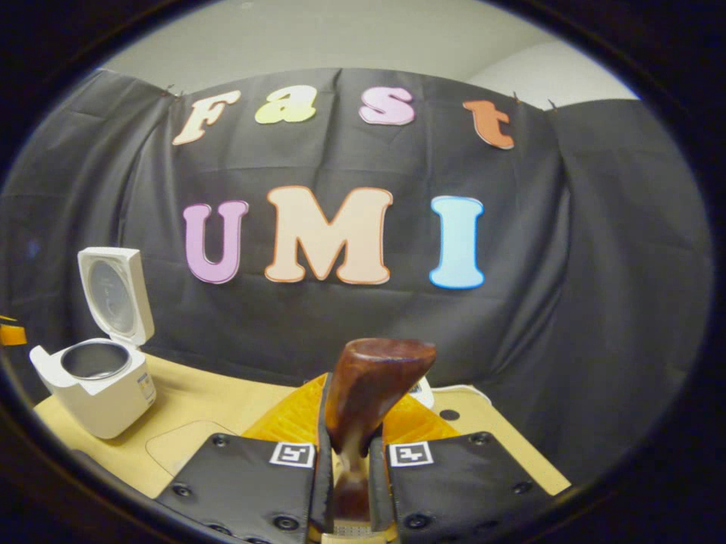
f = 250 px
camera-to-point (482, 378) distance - 0.649m.
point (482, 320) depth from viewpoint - 0.647m.
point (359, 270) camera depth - 0.681m.
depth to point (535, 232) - 0.646m.
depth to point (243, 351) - 0.682m.
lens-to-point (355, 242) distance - 0.680m.
